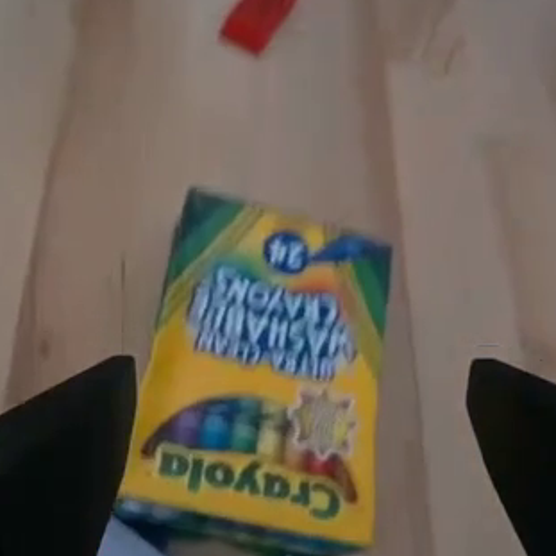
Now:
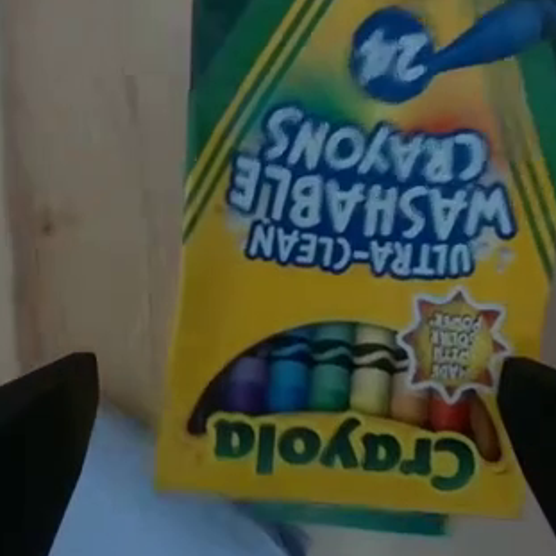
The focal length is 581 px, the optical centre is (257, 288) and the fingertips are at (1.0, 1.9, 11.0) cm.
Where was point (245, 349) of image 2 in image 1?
[188, 406]
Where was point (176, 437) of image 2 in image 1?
[133, 457]
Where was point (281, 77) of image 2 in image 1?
[225, 253]
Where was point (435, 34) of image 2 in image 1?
[308, 245]
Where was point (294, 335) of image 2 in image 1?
[221, 400]
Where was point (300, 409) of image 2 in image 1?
[222, 448]
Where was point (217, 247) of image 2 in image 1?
[177, 340]
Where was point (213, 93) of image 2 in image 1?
[185, 254]
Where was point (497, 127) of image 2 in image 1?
[343, 296]
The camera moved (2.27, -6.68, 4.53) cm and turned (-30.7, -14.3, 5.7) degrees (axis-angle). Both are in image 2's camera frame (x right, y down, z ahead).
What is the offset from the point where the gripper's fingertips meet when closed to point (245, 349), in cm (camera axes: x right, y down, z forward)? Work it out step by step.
Same point in image 1: (188, 406)
Lens distortion: small
Without the rotation = (188, 406) rotated by (30.7, 14.3, -5.7) degrees = (334, 83)
Parallax in y = 83 − 349 = -266 px
Pixels from centre = 83 − 288 = -205 px
Depth = (focal length × move down − pixels from centre × move ahead) / parallax = (581 × (-6.68) − (-205) × 4.53) / (-266) = (-3881.08 − (-928.65)) / (-266) = -2952.43 / (-266) = 11.1 cm
Right of the camera = (x − centre x) × depth / focal length = (245 − 257) × 11.1 / 581 = -0.2 cm
Down from the camera = (y − centre y) × depth / focal length = (349 − 288) × 11.1 / 581 = 1.2 cm
From the fingertips = (right, down, depth) − fingertips = (-0.2, 1.2, 11.1) − (1.0, 1.9, 11.0) = (-1.2, -0.7, 0.1) cm
If I closed now, would that point be between the fingertips? yes
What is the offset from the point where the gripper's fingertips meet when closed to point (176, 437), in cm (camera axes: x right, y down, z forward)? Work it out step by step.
Same point in image 1: (133, 457)
Lens distortion: small
Without the rotation = (133, 457) rotated by (30.7, 14.3, -5.7) degrees = (285, 141)
Parallax in y = 141 − 437 = -296 px
Pixels from centre = 141 − 288 = -147 px
Depth = (focal length × move down − pixels from centre × move ahead) / parallax = (581 × (-6.68) − (-147) × 4.53) / (-296) = (-3881.08 − (-665.91)) / (-296) = -3215.17 / (-296) = 10.9 cm
Right of the camera = (x − centre x) × depth / focal length = (176 − 257) × 10.9 / 581 = -1.5 cm
Down from the camera = (y − centre y) × depth / focal length = (437 − 288) × 10.9 / 581 = 2.8 cm
From the fingertips = (right, down, depth) − fingertips = (-1.5, 2.8, 10.9) − (1.0, 1.9, 11.0) = (-2.5, 0.9, -0.1) cm
If I closed now, would that point be between the fingertips? maybe
